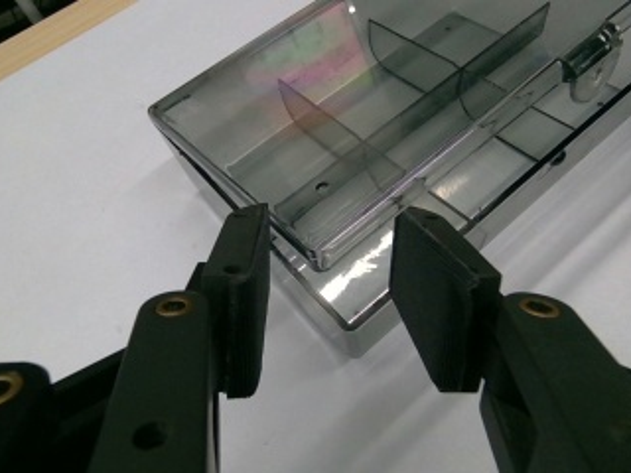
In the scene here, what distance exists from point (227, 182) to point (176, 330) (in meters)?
0.09

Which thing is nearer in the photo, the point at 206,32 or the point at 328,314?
the point at 328,314

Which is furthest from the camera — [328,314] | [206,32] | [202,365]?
[206,32]

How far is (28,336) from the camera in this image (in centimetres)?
18.3

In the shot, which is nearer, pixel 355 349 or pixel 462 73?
pixel 355 349

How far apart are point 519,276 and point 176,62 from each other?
232 mm

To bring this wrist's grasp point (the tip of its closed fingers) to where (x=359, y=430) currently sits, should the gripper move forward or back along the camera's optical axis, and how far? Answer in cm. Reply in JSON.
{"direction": "forward", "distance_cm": 3.5}

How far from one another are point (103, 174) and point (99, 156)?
0.048ft

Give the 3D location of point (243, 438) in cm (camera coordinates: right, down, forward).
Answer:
(-2.6, 7.2, 15.0)

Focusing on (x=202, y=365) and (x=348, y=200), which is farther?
(x=348, y=200)

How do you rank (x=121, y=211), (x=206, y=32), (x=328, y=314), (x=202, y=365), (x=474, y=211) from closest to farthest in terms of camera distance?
(x=202, y=365) < (x=328, y=314) < (x=474, y=211) < (x=121, y=211) < (x=206, y=32)

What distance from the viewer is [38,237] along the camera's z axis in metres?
0.21

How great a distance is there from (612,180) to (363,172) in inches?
4.08

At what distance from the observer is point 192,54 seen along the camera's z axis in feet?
0.88

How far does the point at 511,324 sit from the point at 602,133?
0.456 ft

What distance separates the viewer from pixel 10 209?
224mm

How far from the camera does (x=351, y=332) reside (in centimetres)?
10.5

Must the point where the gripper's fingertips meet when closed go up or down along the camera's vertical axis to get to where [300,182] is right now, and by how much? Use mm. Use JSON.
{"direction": "up", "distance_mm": 28}

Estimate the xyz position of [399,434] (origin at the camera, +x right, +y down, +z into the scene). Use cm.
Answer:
(2.8, 6.7, 14.5)

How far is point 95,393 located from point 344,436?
0.10 meters

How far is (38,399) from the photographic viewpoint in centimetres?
5.5

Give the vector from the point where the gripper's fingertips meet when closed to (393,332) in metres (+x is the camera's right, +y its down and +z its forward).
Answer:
(0.023, 0.034, 0.051)

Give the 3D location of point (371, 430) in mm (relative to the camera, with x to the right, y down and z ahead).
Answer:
(19, 66, 146)

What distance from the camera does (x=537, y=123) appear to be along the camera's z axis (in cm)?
20.0

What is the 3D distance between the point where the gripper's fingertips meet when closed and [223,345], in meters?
0.05

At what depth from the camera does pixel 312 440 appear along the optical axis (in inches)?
5.79

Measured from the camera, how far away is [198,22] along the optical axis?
287 mm
